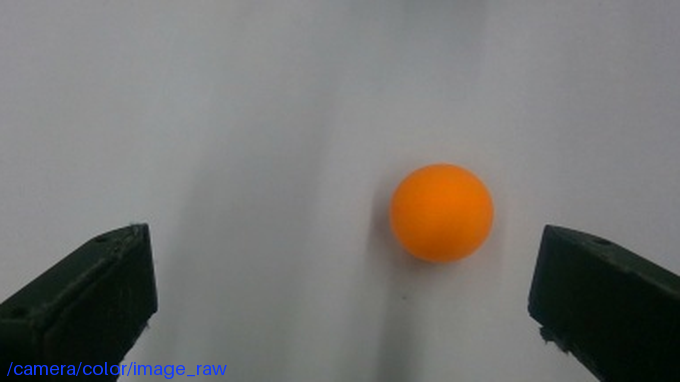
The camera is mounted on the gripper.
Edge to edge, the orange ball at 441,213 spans 39 millimeters.
